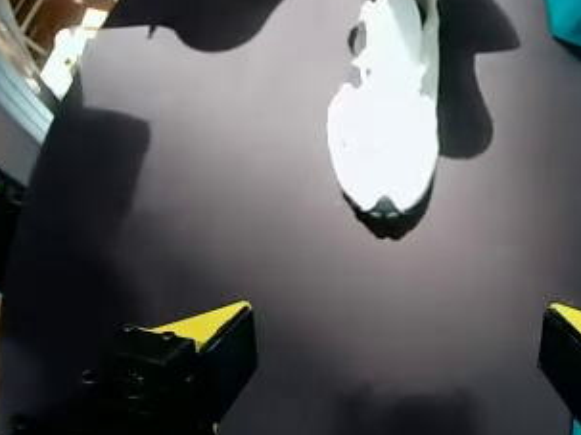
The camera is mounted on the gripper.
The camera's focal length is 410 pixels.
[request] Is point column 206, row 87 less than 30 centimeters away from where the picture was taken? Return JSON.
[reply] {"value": false}
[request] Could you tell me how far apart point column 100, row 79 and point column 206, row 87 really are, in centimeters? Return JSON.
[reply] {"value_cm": 15.2}
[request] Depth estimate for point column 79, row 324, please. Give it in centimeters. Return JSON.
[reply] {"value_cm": 37.7}
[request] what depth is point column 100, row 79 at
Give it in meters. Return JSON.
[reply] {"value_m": 0.458}
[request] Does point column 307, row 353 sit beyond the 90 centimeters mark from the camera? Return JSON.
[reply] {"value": false}
